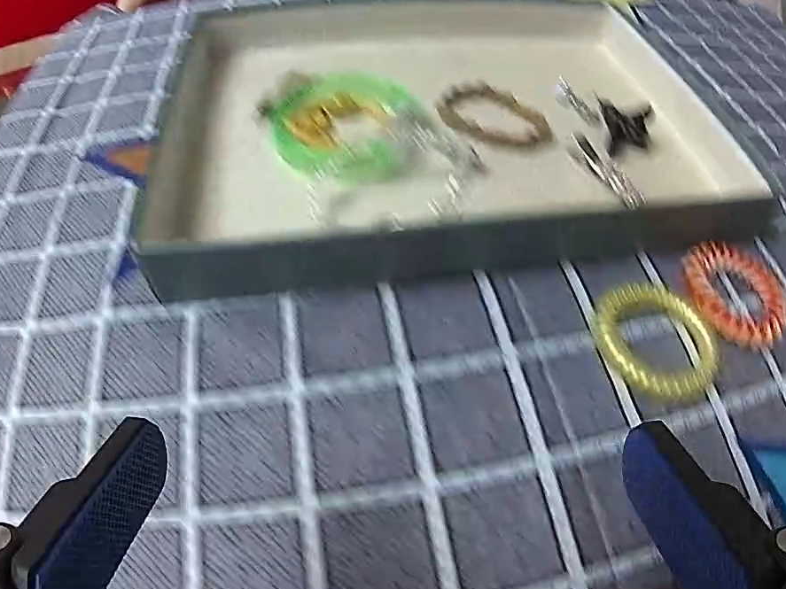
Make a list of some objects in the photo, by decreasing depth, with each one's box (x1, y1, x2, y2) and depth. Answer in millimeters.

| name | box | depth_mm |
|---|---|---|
| brown bracelet | [437, 82, 553, 149] | 277 |
| light green ring | [269, 73, 425, 182] | 254 |
| shallow rectangular box | [132, 1, 777, 302] | 244 |
| yellow coil hair tie | [592, 284, 719, 404] | 211 |

